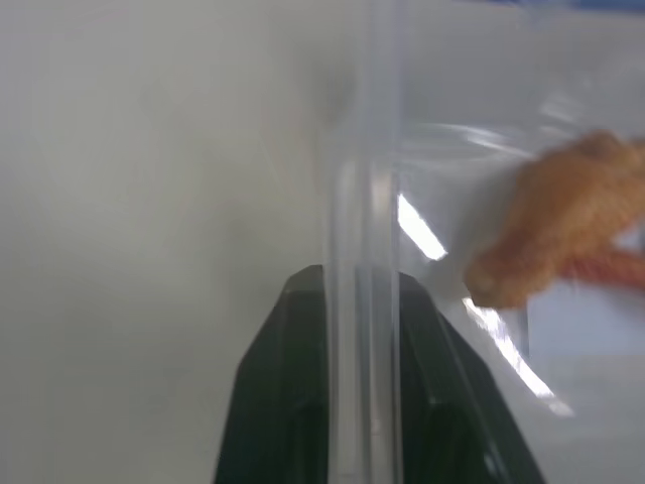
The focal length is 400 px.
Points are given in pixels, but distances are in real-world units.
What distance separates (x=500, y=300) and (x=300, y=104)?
3.55 inches

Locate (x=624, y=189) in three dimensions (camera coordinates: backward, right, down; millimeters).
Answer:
(-126, 97, -18)

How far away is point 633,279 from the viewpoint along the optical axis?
0.136m

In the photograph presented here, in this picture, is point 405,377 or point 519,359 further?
point 519,359

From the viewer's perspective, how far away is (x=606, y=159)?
0.425ft

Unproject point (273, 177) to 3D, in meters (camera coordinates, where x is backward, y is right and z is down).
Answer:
(-0.127, -0.016, -0.021)

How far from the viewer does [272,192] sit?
12.6cm

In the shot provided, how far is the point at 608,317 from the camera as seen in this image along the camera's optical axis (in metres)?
0.143

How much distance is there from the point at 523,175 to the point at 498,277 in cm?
4.1

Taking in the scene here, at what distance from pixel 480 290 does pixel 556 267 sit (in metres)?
0.025

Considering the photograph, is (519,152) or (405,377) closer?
(405,377)

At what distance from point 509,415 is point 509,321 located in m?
0.084

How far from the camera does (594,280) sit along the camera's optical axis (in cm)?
13.7

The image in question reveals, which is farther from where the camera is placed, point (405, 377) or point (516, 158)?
point (516, 158)

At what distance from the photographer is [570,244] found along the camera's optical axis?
0.405 feet

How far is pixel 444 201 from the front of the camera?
13.7 cm

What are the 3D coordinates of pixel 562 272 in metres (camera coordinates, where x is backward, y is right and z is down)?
(-0.131, 0.080, 0.010)

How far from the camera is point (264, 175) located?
127mm

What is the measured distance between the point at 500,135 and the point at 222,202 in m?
0.100

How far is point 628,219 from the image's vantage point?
0.128 m
